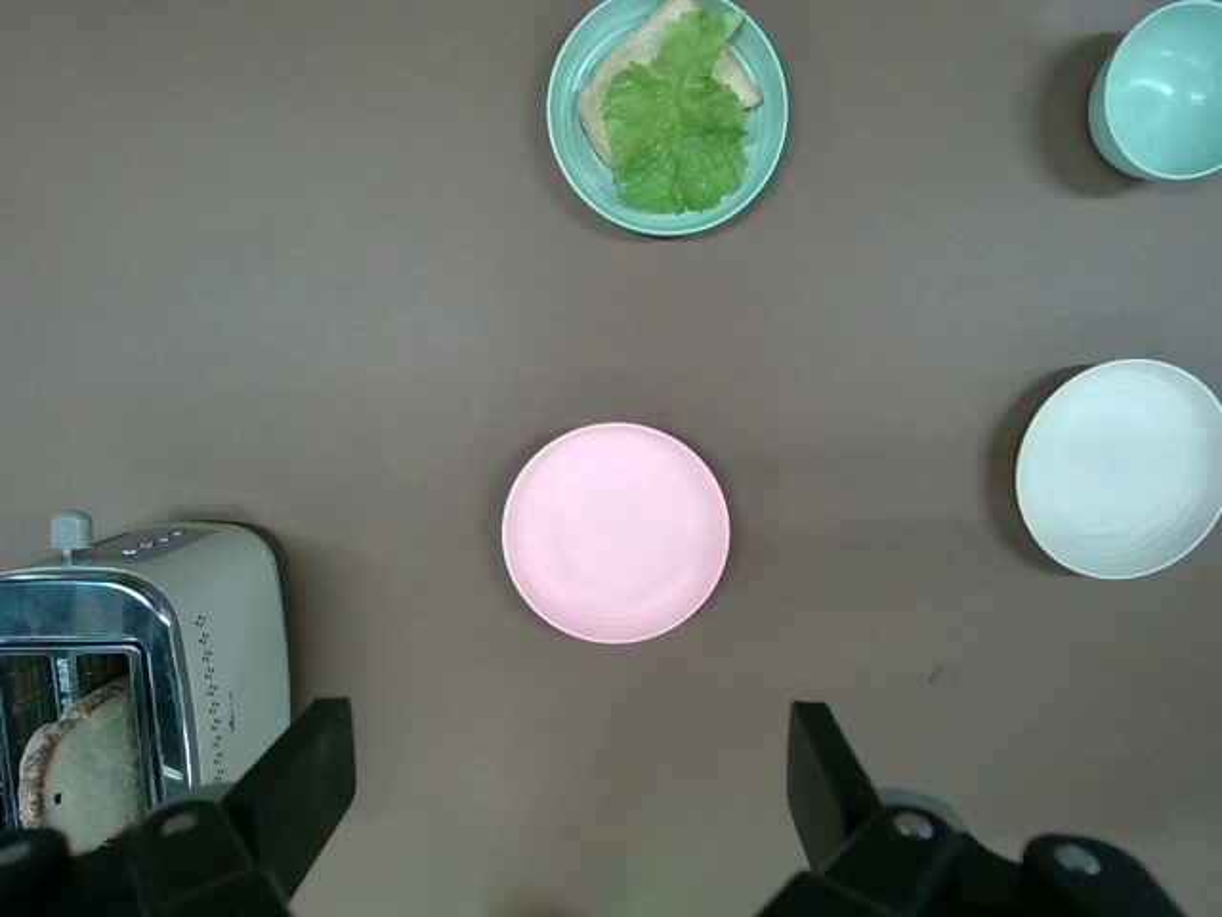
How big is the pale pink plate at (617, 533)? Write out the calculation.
Actual span ≈ 20.2 cm
Edge pixels: (501, 533), (730, 533)
Span in pixels = 730 − 501 = 229 px
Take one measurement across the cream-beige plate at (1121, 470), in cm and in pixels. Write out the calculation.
Actual span ≈ 19.3 cm
Edge pixels: (1117, 362), (1117, 579)
Span in pixels = 579 − 362 = 217 px
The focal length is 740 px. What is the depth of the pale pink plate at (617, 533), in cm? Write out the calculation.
Distance from the camera = focal length × actual span / span in pixels = 740 × 20.2 / 229 = 65.3 cm
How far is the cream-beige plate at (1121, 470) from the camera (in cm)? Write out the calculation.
Distance from the camera = focal length × actual span / span in pixels = 740 × 19.3 / 217 = 65.8 cm
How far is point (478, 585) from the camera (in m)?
0.672
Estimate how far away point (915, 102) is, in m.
0.635
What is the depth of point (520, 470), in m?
0.661
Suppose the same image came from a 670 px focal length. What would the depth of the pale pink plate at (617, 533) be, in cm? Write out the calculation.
Distance from the camera = focal length × actual span / span in pixels = 670 × 20.2 / 229 = 59.1 cm
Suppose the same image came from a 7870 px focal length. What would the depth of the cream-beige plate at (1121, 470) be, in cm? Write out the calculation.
Distance from the camera = focal length × actual span / span in pixels = 7870 × 19.3 / 217 = 700.0 cm
